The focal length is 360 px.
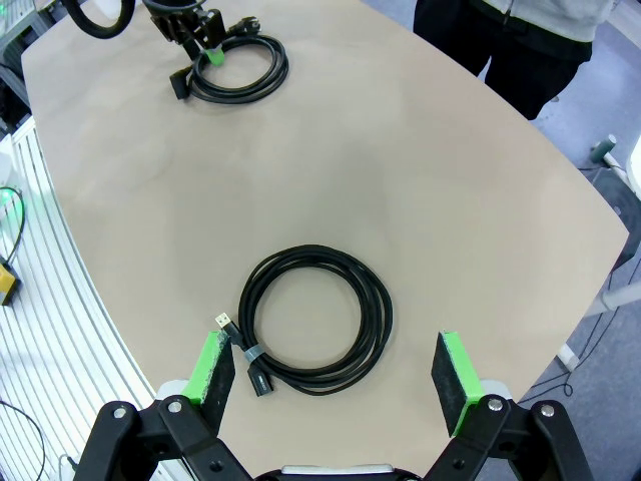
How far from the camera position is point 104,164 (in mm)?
456

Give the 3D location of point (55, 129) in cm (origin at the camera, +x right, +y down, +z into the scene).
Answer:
(-46.7, -20.7, 49.2)

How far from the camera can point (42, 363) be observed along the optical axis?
51.2cm

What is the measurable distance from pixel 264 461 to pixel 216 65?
1.776ft

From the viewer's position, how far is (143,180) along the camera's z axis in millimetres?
441

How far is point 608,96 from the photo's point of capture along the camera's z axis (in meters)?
1.529

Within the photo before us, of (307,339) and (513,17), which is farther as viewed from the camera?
(513,17)

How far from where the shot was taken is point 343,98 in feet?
1.520

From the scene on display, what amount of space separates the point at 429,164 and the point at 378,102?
11.3 cm

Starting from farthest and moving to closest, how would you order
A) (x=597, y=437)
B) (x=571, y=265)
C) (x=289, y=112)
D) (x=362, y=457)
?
1. (x=597, y=437)
2. (x=289, y=112)
3. (x=571, y=265)
4. (x=362, y=457)

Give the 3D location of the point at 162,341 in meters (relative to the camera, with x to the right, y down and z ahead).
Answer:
(-0.180, 0.105, 0.376)

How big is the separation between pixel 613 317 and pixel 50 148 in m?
1.862

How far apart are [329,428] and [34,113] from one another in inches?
29.16

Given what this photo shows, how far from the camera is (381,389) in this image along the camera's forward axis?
0.350 metres

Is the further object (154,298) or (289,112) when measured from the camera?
(289,112)

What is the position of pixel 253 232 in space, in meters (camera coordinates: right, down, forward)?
(-0.078, -0.017, 0.409)

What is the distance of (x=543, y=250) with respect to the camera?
1.264 ft

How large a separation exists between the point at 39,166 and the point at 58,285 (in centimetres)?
32.0

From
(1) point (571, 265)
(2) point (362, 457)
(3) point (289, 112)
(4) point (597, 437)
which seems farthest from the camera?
(4) point (597, 437)

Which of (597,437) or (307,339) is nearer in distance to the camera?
(307,339)

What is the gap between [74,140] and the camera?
0.477m

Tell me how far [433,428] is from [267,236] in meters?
0.276

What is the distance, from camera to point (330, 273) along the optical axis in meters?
0.391
